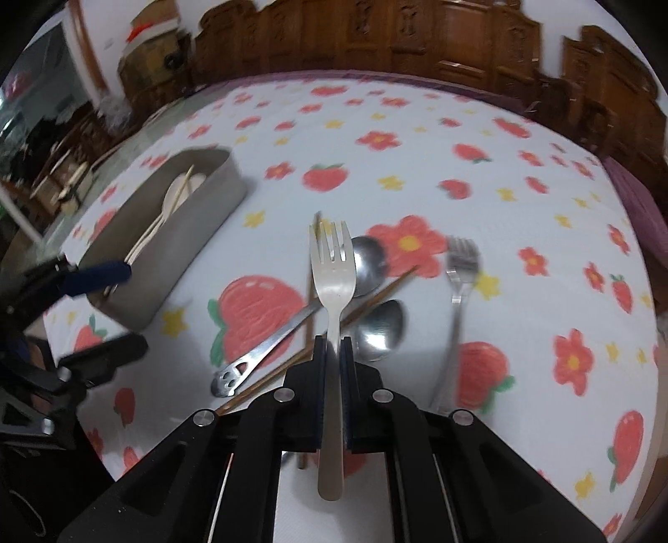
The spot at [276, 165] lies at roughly 30.0 centimetres from the camera.
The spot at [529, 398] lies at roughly 12.7 centimetres from the camera.
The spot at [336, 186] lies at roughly 26.2 centimetres from the camera.
